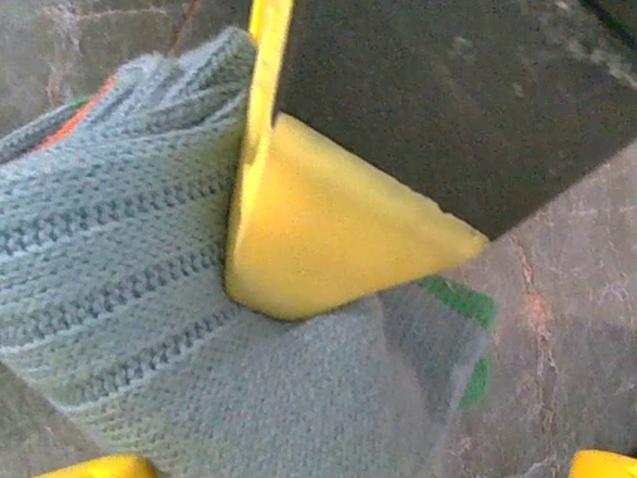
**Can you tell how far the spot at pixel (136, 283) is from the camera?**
8.1 centimeters

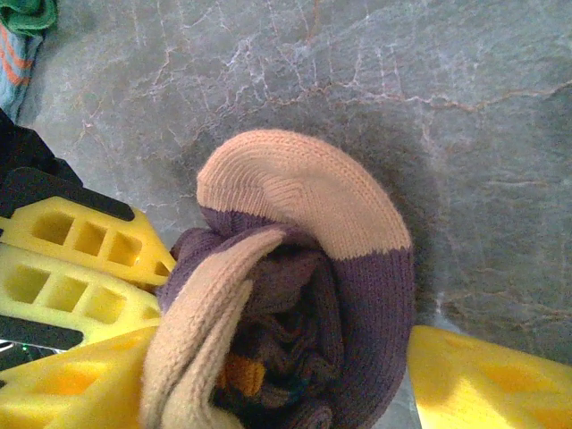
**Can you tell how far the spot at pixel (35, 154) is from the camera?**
14.3 centimeters

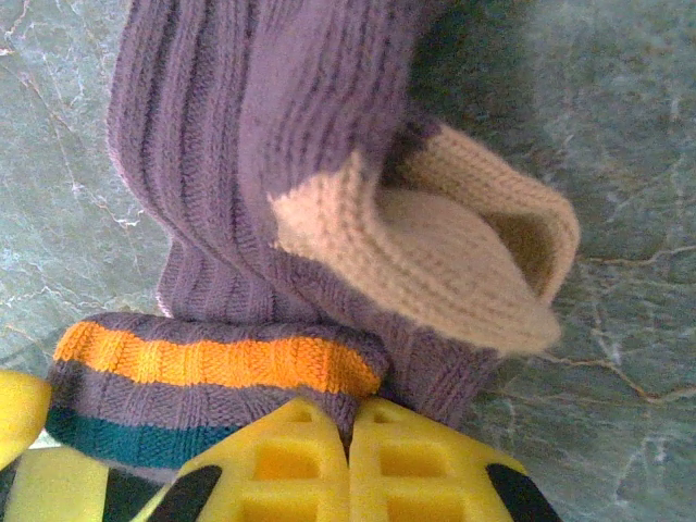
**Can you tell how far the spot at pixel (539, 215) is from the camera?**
6.4 centimeters

